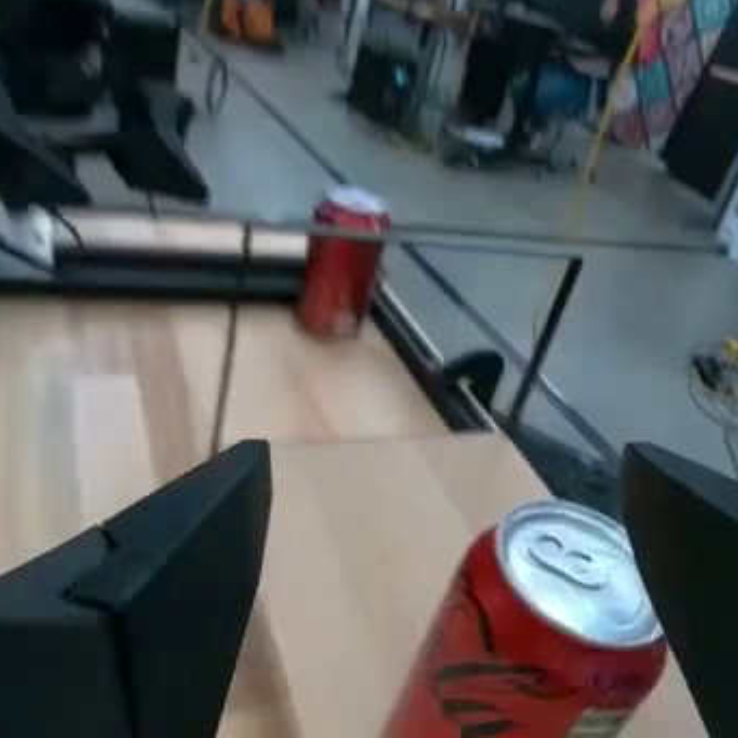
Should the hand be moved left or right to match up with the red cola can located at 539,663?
Right.
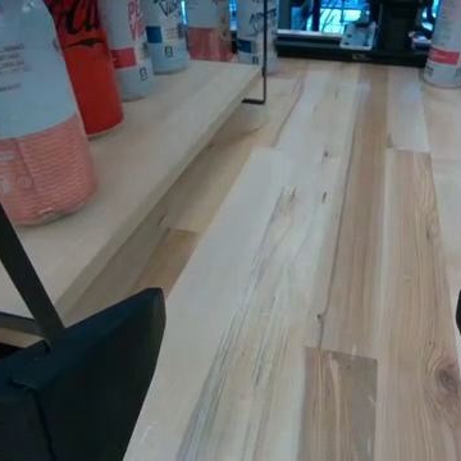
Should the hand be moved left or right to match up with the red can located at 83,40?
Left.
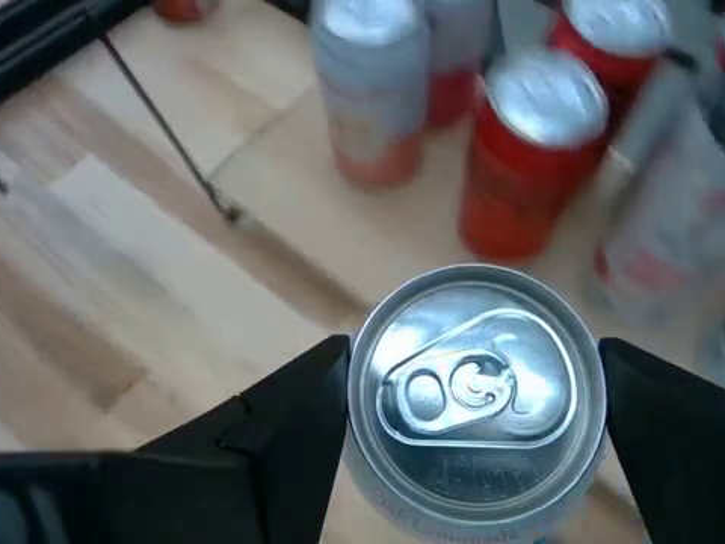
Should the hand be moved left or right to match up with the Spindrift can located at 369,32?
Left.
